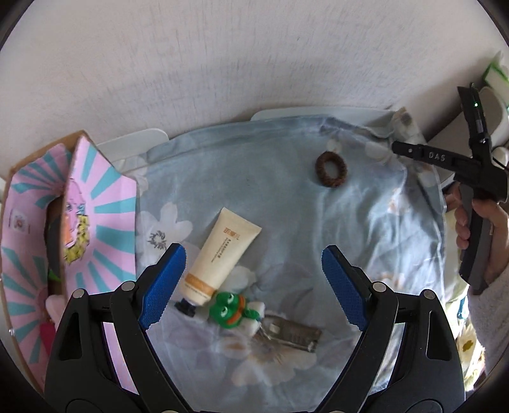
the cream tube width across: 37 millimeters.
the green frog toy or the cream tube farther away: The cream tube.
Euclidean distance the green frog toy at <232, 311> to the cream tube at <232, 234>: 80 millimeters.
